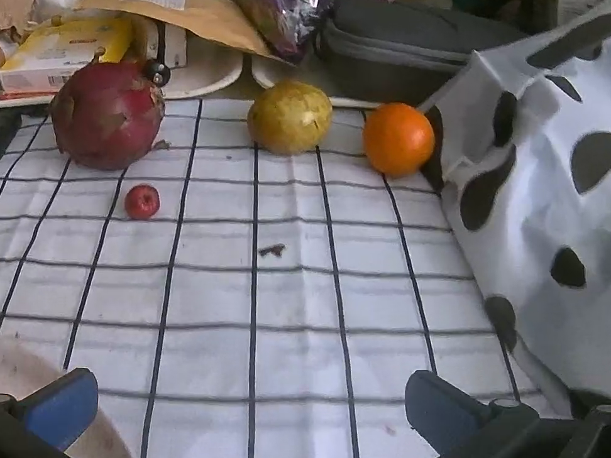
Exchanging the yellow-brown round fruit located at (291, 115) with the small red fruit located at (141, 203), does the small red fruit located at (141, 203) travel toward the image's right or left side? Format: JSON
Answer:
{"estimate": "right"}
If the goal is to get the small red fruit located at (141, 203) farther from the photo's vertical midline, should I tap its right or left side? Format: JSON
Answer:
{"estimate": "right"}
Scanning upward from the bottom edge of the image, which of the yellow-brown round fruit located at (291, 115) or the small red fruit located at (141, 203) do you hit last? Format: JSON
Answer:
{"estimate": "the yellow-brown round fruit"}
